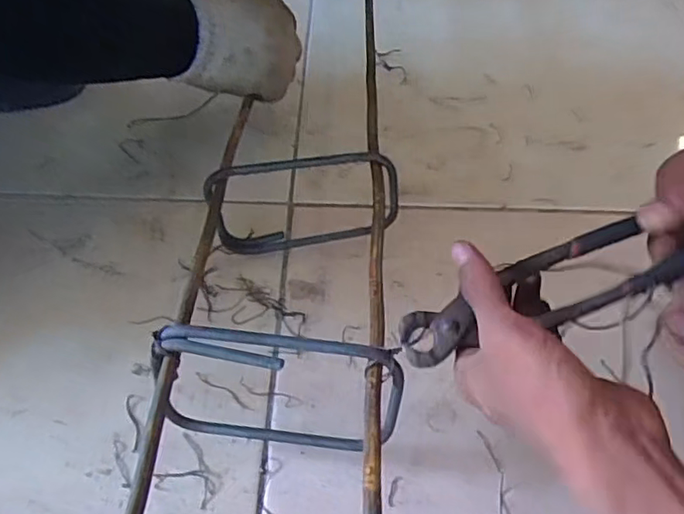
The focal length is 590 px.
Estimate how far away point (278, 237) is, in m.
0.445
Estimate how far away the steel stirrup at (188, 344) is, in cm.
34.4
